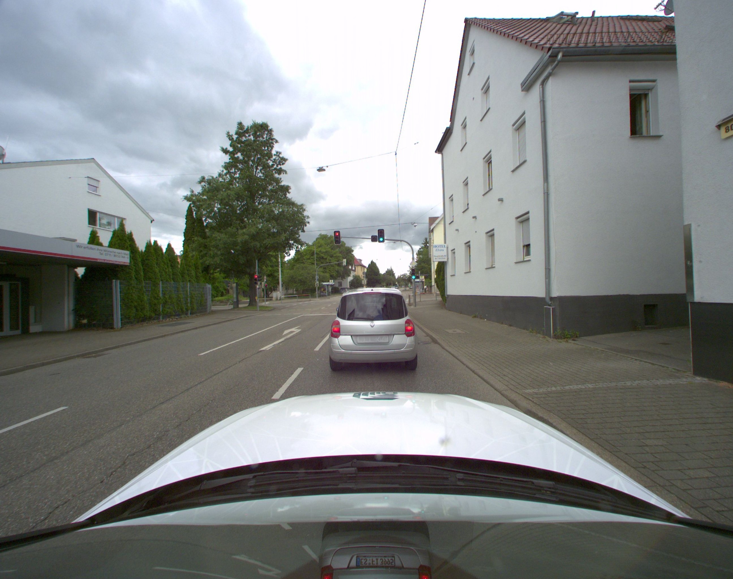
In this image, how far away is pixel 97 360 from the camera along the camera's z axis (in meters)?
7.09

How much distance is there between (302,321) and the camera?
14096 mm

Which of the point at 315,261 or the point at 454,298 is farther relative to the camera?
the point at 315,261

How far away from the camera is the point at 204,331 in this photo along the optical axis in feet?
39.0

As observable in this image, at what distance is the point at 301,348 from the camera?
725 cm

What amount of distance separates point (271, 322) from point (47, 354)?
25.3 feet

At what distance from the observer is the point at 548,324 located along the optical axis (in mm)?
7207

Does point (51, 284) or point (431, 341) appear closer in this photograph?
point (431, 341)

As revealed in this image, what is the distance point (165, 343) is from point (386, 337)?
8.48 m

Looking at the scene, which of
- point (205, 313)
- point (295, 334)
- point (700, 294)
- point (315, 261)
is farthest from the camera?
point (315, 261)

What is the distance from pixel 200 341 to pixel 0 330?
1056 centimetres

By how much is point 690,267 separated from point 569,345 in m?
2.68

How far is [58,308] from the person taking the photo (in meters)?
11.9

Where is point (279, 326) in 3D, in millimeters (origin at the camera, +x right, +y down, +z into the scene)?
(-4067, 1685, 12060)

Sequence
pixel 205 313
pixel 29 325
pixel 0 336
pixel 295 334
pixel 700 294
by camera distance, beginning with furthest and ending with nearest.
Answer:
pixel 205 313
pixel 29 325
pixel 0 336
pixel 295 334
pixel 700 294

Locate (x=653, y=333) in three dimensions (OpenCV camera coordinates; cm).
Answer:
(664, 106, 646)

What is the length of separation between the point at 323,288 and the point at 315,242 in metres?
19.7

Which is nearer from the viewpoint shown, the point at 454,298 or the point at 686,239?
the point at 686,239

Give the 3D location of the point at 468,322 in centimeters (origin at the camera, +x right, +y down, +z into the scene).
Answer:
(375, 132, 1061)

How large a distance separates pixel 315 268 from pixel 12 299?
42.7 meters

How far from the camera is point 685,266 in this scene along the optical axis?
402cm

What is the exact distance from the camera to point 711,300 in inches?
148

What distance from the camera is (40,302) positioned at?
39.2 feet
